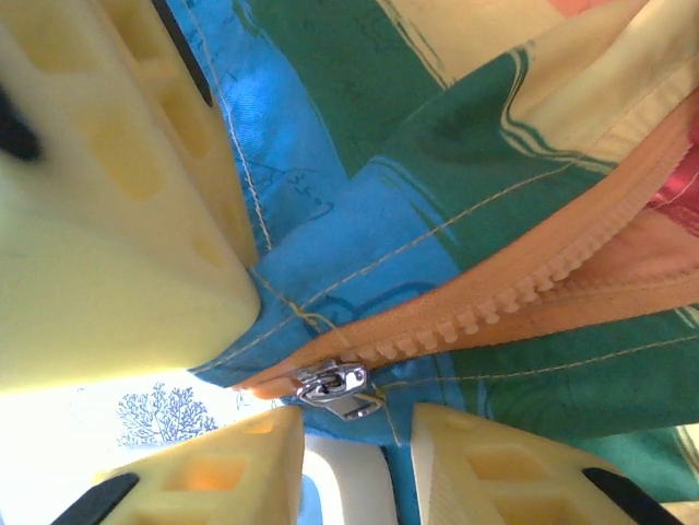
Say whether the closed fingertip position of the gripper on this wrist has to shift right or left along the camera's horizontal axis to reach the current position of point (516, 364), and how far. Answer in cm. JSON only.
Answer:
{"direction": "right", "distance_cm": 4.1}

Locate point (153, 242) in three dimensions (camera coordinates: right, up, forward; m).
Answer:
(-0.020, 0.002, 0.042)

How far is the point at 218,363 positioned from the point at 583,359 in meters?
0.094

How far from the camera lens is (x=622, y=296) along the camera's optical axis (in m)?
0.112

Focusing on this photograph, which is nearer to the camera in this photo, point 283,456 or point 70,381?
point 70,381

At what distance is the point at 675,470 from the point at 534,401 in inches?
1.87

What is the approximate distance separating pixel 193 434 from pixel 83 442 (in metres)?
0.057

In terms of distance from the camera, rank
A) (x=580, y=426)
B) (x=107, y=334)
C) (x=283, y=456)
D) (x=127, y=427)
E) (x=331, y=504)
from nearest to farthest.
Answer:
(x=107, y=334) < (x=283, y=456) < (x=580, y=426) < (x=331, y=504) < (x=127, y=427)

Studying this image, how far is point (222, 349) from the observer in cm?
6.2

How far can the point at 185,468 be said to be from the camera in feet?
0.220

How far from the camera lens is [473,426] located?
7.8 centimetres

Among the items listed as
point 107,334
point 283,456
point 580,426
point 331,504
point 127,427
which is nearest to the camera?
point 107,334

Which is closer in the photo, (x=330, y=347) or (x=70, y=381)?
(x=70, y=381)

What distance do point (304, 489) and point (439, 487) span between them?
0.091m

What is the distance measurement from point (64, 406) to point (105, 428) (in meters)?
0.026

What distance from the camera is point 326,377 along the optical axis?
78mm

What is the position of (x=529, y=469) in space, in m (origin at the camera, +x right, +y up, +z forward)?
(0.029, -0.034, 0.069)

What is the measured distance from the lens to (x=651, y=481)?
0.116m

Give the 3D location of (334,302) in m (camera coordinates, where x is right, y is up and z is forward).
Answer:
(-0.003, -0.007, 0.070)

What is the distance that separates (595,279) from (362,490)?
0.097m

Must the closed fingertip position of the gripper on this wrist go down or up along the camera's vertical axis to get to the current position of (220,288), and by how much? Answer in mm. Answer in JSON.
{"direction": "up", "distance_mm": 32}

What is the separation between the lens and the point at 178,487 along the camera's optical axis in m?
0.062

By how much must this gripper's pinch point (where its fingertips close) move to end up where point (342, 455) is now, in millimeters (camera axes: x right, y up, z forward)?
(-5, -30, 50)

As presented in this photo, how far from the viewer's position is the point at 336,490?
137 mm

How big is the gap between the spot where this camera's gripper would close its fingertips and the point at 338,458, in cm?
5.8

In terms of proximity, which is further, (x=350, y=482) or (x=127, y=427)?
(x=127, y=427)

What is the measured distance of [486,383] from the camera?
10.8 centimetres
